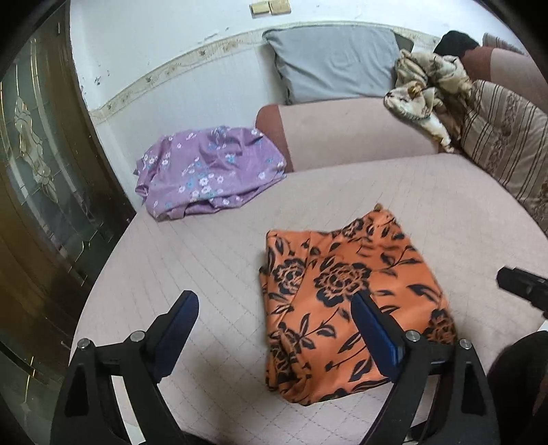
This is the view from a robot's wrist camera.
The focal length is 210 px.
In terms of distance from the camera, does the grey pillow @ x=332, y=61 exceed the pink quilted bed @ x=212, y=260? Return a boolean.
True
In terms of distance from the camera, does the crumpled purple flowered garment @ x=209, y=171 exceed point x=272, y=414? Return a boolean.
True
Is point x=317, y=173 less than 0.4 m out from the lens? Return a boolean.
False
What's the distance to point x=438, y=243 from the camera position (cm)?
32.6
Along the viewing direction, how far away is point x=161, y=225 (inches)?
23.6
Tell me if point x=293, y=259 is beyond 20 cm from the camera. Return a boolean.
True
